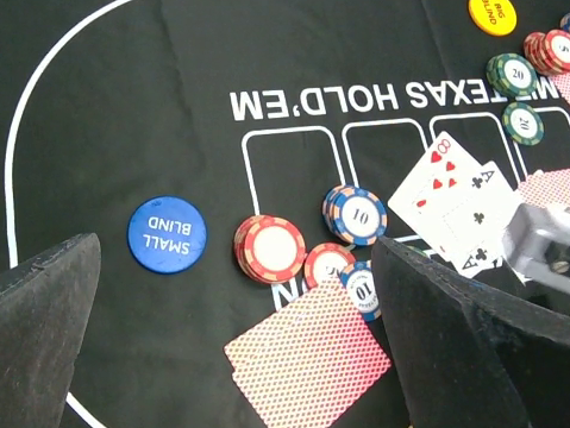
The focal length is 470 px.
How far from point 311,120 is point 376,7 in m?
0.130

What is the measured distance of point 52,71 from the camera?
0.953 ft

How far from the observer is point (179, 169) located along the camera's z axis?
304 mm

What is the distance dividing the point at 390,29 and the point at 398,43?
0.046 ft

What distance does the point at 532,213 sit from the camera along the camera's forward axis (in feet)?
0.725

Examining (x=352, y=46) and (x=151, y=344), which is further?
(x=352, y=46)

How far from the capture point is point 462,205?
372mm

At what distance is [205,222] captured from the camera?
0.301 metres

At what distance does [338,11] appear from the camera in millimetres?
380

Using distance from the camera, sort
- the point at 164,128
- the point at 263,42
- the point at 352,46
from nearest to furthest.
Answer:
the point at 164,128, the point at 263,42, the point at 352,46

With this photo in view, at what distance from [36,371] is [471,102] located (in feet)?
1.278

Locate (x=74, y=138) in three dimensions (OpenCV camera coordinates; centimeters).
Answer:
(-13.5, -4.8, 28.6)

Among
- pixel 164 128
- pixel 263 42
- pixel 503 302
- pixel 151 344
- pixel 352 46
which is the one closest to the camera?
pixel 503 302

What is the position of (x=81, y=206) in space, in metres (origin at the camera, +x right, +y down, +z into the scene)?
(-0.126, -0.005, 0.278)

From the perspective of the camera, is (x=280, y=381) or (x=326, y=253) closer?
(x=280, y=381)

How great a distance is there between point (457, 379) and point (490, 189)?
31.9 centimetres

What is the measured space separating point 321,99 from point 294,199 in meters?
0.084

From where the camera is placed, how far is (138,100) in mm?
306

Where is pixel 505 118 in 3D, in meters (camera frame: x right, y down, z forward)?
(0.185, -0.081, 0.406)

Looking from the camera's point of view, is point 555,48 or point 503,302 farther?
point 555,48

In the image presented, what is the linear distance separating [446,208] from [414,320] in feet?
0.869

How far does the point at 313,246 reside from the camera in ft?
1.061

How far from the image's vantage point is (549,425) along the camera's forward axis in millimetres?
70
